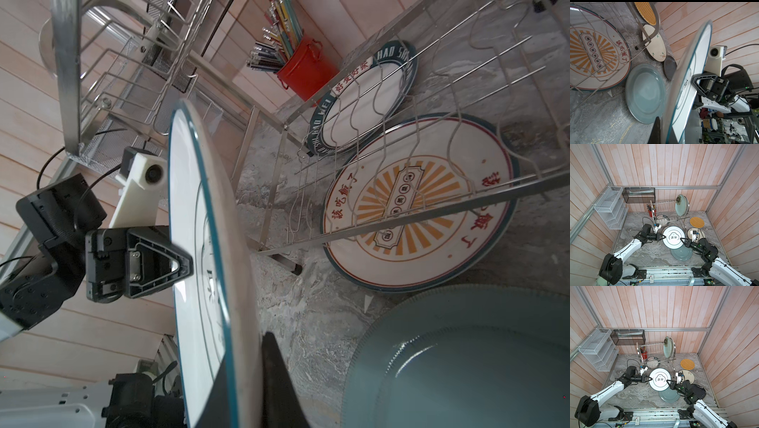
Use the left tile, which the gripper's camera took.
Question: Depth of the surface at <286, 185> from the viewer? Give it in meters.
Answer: about 0.52 m

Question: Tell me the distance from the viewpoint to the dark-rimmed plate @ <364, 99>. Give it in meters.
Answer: about 0.43 m

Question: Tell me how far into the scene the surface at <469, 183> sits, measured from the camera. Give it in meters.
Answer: about 0.25 m

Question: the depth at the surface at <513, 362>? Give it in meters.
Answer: about 0.19 m

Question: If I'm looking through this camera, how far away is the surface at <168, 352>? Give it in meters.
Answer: about 0.62 m

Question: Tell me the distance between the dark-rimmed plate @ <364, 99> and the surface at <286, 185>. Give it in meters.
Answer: about 0.20 m

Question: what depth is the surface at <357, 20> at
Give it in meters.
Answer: about 0.51 m

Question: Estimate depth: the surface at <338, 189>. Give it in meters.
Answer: about 0.37 m

